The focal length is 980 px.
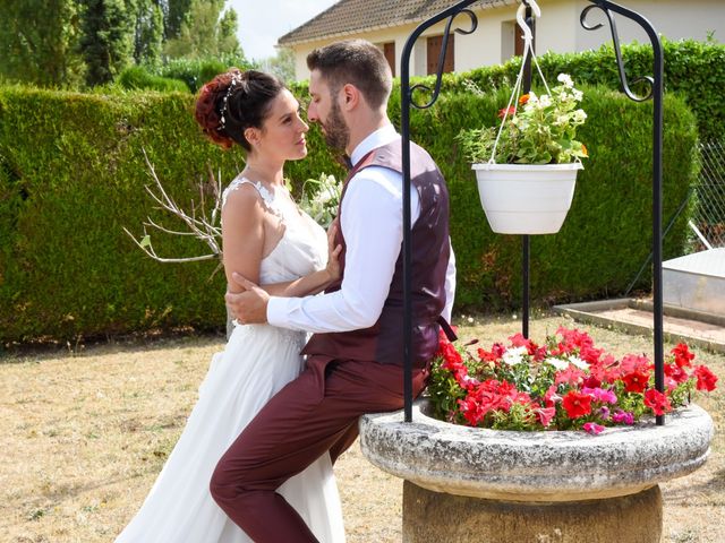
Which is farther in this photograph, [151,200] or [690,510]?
[151,200]

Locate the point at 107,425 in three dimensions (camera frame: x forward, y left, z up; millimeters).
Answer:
(6562, 1715, -1038)

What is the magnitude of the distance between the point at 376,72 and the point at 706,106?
1213cm

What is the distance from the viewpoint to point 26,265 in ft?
28.4

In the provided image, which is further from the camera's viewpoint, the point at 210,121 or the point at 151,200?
the point at 151,200

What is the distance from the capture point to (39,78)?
91.7ft

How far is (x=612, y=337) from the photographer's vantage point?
9.06 m

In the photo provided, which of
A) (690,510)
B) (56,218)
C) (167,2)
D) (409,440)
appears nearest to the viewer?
(409,440)

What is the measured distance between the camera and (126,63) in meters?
29.6

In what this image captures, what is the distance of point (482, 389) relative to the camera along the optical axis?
9.43 ft

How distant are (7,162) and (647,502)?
7.19 m

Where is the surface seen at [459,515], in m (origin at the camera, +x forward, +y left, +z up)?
(2.71, -0.27, -0.68)

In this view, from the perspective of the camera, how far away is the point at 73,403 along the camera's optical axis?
7.17m

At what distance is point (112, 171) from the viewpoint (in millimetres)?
8828

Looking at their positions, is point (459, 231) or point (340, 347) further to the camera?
point (459, 231)

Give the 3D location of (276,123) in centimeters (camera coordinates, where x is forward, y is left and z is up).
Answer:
(345, 30, 52)

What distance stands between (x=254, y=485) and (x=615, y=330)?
277 inches

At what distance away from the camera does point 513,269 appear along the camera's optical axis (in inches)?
405

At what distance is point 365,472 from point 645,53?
9.72 metres

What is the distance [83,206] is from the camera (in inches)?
344

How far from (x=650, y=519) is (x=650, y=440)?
0.36m

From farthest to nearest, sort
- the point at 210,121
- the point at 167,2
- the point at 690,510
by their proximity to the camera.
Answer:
the point at 167,2
the point at 690,510
the point at 210,121

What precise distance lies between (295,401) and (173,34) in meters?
46.8
